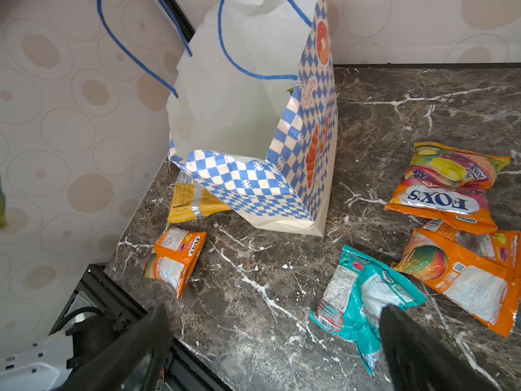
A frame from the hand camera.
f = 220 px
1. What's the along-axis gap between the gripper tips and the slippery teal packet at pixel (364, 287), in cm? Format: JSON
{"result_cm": 18.3}
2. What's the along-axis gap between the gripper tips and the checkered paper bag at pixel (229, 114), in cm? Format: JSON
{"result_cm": 33.2}
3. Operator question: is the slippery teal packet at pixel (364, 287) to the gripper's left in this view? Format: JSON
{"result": false}
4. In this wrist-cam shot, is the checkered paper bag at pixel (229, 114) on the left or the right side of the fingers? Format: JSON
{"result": "left"}
